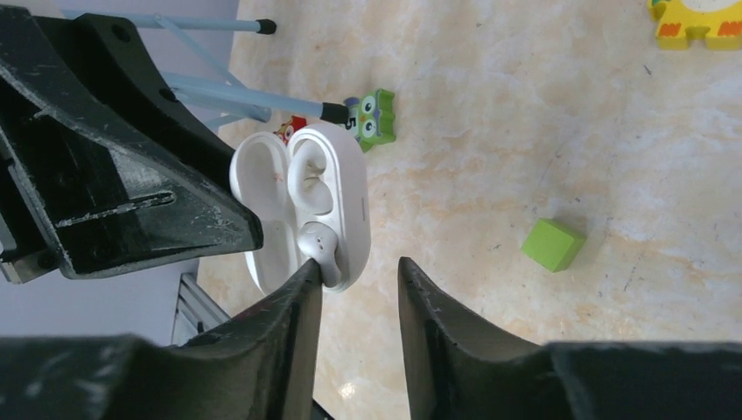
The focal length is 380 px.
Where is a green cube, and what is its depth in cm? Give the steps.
Pixel: (552, 245)
Endpoints: (532, 230), (574, 258)
Apparent size = √((574 - 532)² + (258 - 230)²) = 50 px
True size ≈ 3.1 cm
Depth = focal length · true size / apparent size = 380 · 3.1 / 50 = 23.6 cm
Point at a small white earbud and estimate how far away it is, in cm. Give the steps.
Pixel: (312, 239)
Endpoints: (305, 224), (341, 275)
Apparent size = √((341 - 305)² + (275 - 224)²) = 62 px
True size ≈ 2.4 cm
Depth = focal length · true size / apparent size = 380 · 2.4 / 62 = 14.7 cm
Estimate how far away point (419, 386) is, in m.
0.09
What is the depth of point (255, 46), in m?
0.56
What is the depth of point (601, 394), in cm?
3.1
